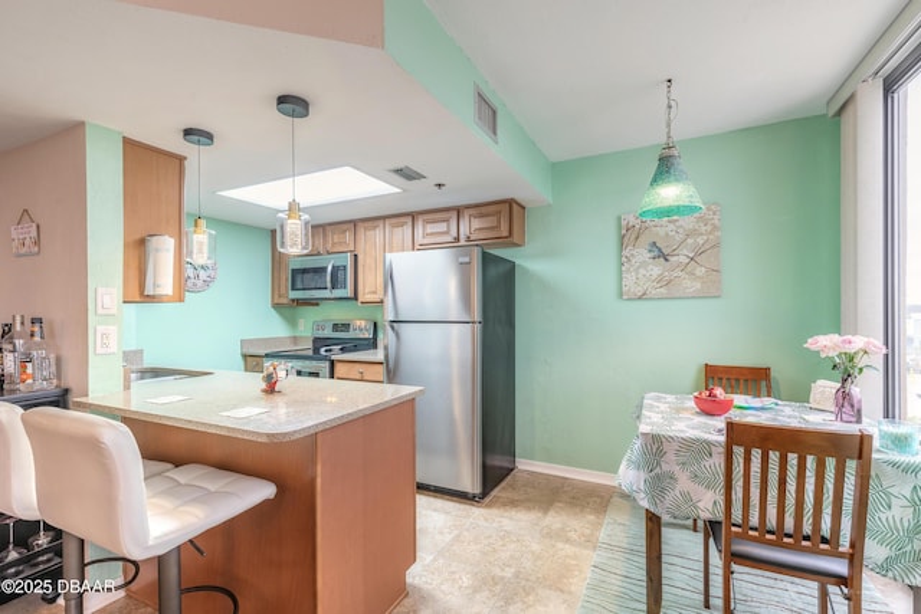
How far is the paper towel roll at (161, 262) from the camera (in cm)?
204.1
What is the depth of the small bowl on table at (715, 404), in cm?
189.2
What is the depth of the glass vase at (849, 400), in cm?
174.5
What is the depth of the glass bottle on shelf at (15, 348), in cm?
186.4
